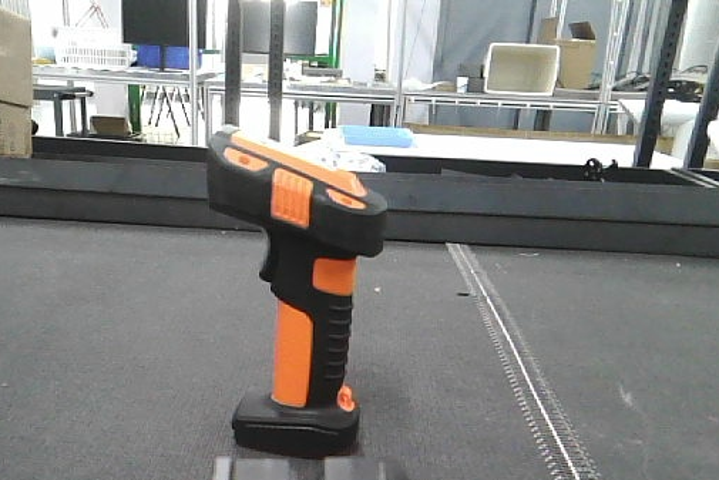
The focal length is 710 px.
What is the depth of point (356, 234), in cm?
37.4
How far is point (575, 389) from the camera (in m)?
0.53
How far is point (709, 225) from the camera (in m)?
0.90
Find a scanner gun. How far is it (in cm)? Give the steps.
Pixel: (302, 299)
Edges: (293, 148), (315, 452)
Apparent span = sqrt((315 - 293)^2 + (452 - 148)^2) = 305 px
True span ≈ 17.8 cm
Distance = focal length * true span / apparent span = 710 * 17.8 / 305 = 41.4 cm
